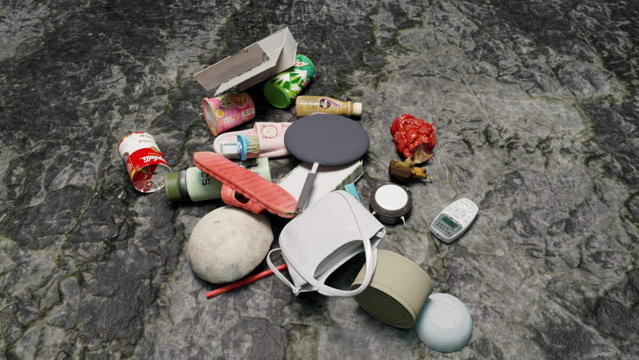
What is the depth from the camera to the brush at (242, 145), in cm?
99.1
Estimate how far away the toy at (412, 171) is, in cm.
101.9
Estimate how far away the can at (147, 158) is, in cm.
105.0
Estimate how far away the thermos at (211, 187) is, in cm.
101.5
